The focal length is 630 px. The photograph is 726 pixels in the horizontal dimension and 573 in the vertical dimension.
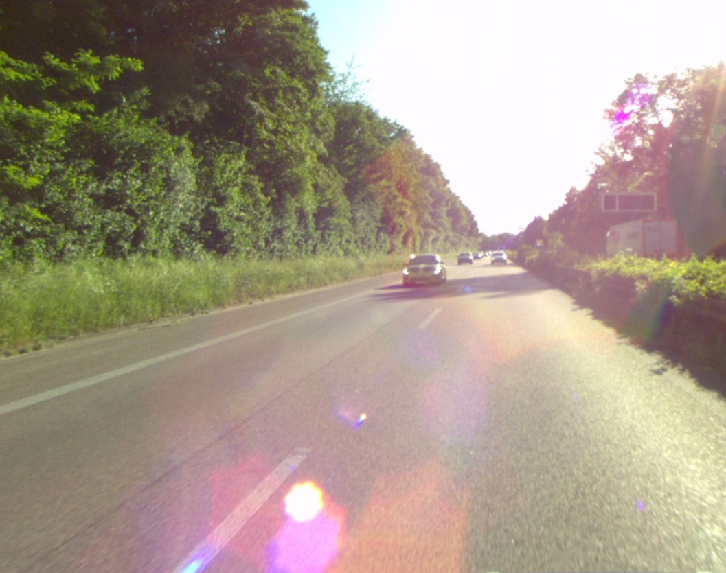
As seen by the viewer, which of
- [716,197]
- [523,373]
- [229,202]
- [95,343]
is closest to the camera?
[523,373]

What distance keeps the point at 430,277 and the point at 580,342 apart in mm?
18361

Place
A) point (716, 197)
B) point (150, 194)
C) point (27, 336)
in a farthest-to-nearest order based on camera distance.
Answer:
point (716, 197) → point (150, 194) → point (27, 336)

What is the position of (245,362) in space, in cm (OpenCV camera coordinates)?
(-169, 118, 1052)

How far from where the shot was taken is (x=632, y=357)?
862cm

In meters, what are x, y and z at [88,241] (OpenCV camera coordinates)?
(-7.79, -1.39, 20.81)

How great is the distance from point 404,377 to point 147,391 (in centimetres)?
318

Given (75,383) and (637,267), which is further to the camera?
(637,267)

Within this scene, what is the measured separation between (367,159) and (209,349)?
5126 cm

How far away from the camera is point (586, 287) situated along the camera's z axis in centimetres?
1845

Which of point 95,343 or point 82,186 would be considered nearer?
point 95,343

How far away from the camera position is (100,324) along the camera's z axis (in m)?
14.6

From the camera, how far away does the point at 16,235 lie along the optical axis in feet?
60.3

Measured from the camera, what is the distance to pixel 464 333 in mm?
12334

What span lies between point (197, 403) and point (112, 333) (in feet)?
25.9

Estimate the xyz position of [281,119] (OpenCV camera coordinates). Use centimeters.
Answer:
(-442, -1023, 3952)

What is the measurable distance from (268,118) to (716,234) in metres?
38.1

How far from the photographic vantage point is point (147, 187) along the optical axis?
2335 centimetres

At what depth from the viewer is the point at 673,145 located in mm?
61682

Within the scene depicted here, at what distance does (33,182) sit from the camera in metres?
18.9

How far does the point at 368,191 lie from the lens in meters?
59.9

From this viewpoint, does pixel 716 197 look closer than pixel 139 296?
No

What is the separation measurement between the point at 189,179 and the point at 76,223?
7.86m
